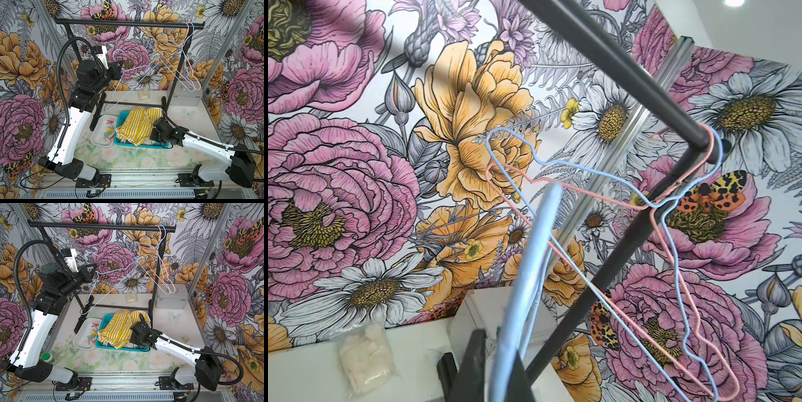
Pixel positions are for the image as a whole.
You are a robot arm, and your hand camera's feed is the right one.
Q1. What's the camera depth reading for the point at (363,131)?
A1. 0.378 m.

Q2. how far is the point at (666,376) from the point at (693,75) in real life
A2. 0.709 m.

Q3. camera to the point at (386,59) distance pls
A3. 0.353 m.

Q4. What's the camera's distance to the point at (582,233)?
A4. 0.908 m.

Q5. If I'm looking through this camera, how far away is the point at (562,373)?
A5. 0.897 m.

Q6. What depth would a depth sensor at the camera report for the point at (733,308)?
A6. 0.655 m.

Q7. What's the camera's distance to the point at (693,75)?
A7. 0.754 m.

